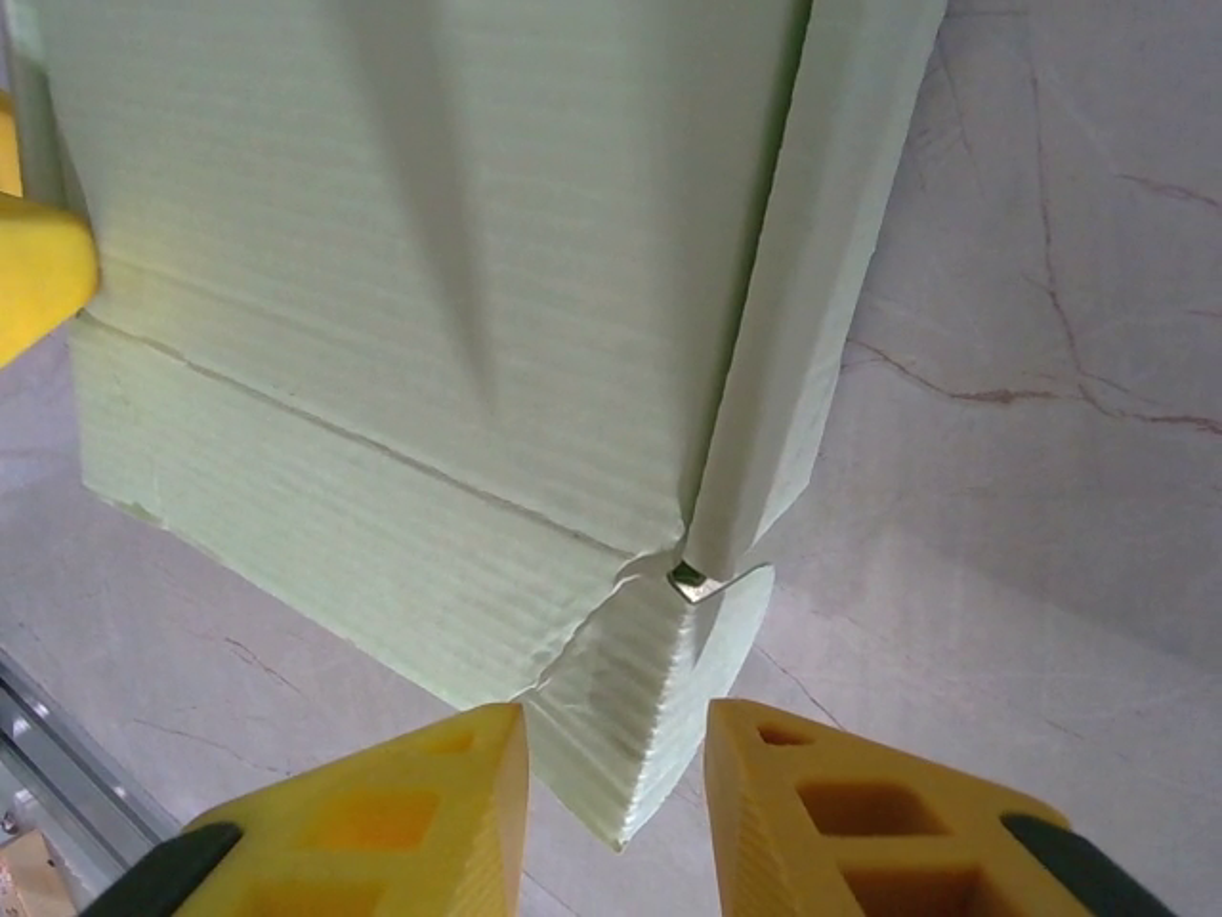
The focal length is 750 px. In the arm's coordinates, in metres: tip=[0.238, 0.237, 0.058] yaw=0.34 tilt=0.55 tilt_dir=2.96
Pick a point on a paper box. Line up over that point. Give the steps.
Paper box: pixel (461, 339)
Spot straight below the gripper: (614, 744)
Gap right in the image ≈ -0.018 m
Gap up in the image ≈ 0.050 m
Image right, in the arm's axes = (cos(yaw), sin(yaw)) = (cos(0.34), sin(0.34)) = (0.943, 0.333)
Image up, in the arm's axes = (-sin(yaw), cos(yaw)) = (-0.333, 0.943)
Move = gap right * image right + gap up * image up = -0.018 * (0.943, 0.333) + 0.050 * (-0.333, 0.943) = (-0.034, 0.041) m
New position = tip + move = (0.238, 0.237) + (-0.034, 0.041) = (0.204, 0.278) m
Length of the move = sqrt((-0.034)^2 + 0.041^2) = 0.053 m
Lined up to begin with (within 0.02 m)? 0.053 >= 0.02, so no
